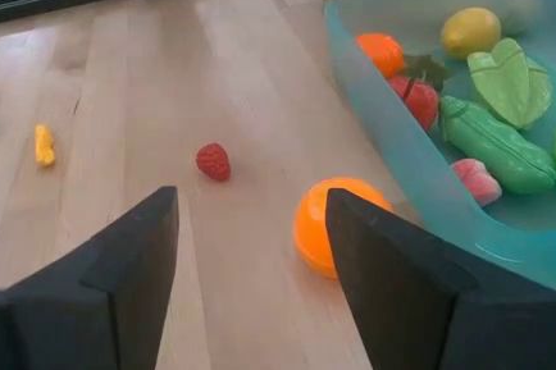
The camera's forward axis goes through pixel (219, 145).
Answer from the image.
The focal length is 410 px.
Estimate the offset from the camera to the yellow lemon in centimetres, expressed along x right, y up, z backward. 21.0, 9.0, -34.0
